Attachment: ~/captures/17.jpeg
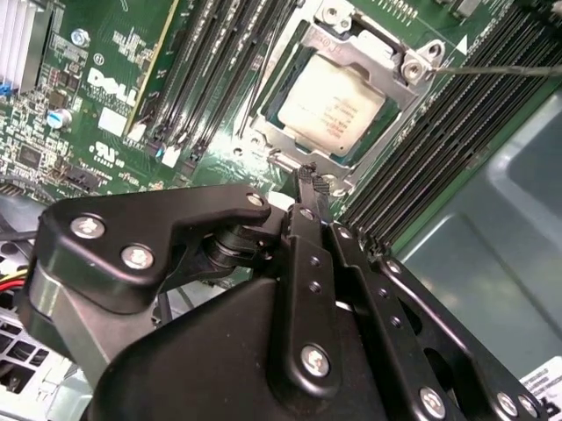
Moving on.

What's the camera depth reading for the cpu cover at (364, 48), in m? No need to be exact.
approx. 0.16 m
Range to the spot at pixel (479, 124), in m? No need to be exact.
approx. 0.18 m
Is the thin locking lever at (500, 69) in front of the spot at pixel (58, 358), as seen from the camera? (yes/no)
yes
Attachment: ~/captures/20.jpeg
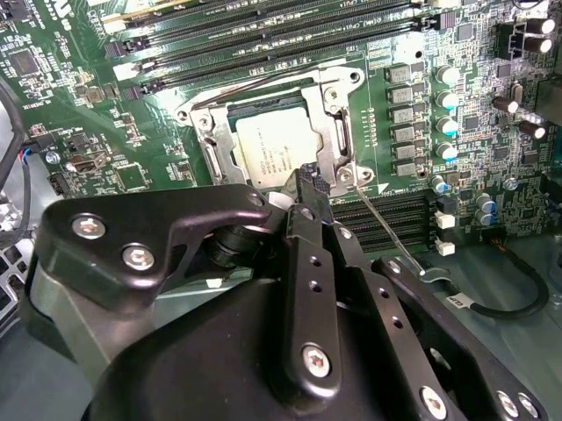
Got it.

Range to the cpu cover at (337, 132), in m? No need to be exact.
approx. 0.19 m
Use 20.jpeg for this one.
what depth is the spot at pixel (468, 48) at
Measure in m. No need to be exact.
approx. 0.17 m
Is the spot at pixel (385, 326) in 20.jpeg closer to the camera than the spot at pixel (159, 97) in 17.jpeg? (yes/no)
yes
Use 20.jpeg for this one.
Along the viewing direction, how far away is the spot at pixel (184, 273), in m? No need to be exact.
approx. 0.10 m
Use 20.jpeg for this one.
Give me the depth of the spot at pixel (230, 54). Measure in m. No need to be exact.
approx. 0.17 m
